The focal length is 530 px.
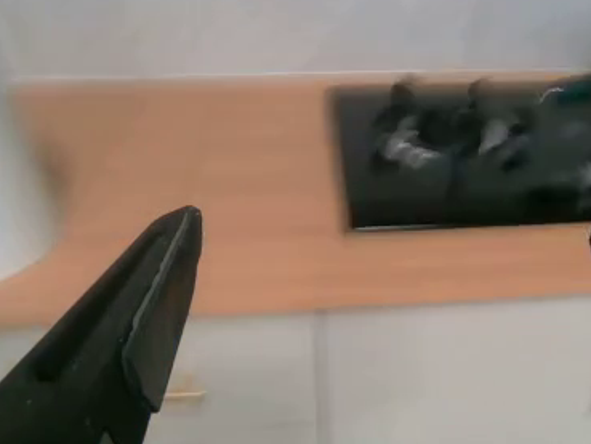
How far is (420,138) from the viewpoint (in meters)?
0.702

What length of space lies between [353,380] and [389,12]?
0.633 m

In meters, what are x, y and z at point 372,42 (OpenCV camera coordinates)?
(0.139, -0.321, 0.931)

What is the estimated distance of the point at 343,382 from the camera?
0.591m

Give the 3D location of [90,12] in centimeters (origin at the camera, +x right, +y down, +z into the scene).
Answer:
(-33.7, -34.9, 92.5)

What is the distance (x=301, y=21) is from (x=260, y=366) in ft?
2.008

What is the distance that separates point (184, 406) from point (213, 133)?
0.371m

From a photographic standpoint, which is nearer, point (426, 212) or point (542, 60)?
point (426, 212)

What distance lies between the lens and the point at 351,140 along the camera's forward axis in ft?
2.372

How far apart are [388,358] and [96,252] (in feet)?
1.063

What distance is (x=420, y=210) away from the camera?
58.1 cm

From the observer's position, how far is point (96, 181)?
67.2cm

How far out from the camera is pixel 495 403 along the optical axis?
2.084 feet

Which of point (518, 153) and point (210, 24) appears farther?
point (210, 24)

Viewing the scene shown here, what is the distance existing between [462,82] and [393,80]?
0.402 feet

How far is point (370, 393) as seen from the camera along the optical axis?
0.608m

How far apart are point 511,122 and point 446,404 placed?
39.0cm

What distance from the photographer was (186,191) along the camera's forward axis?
64.4cm

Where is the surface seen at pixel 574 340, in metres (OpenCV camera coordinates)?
(0.315, 0.135, 0.552)

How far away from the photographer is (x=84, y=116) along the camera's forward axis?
836 millimetres

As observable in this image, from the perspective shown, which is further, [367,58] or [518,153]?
[367,58]
